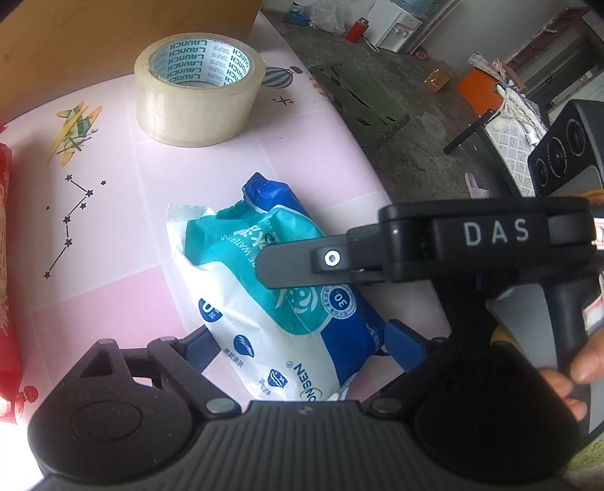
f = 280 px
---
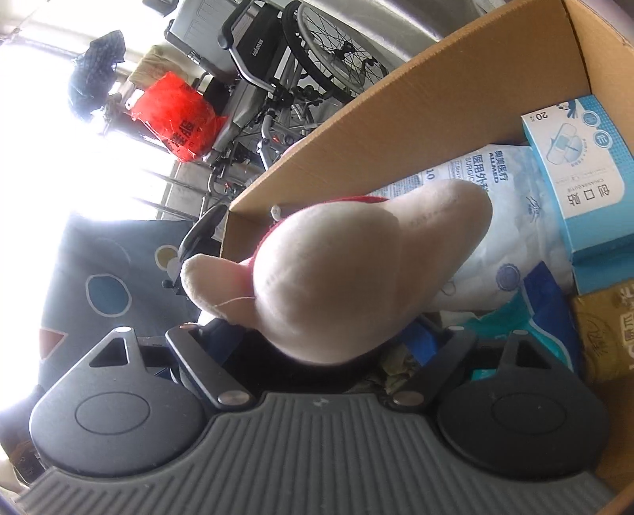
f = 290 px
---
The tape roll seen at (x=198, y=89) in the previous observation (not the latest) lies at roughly 13.7 cm from the camera.
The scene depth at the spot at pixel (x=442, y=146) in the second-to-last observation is 130.5 cm.
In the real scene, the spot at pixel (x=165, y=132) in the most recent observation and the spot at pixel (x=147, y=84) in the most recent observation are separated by 74.6 cm, point to point.
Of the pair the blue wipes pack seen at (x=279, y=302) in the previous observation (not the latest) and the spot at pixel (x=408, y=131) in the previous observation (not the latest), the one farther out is the spot at pixel (x=408, y=131) in the previous observation (not the latest).
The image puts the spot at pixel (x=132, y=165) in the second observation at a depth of 125.6 cm.
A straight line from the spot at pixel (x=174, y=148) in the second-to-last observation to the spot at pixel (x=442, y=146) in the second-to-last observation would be 150.4 cm long.
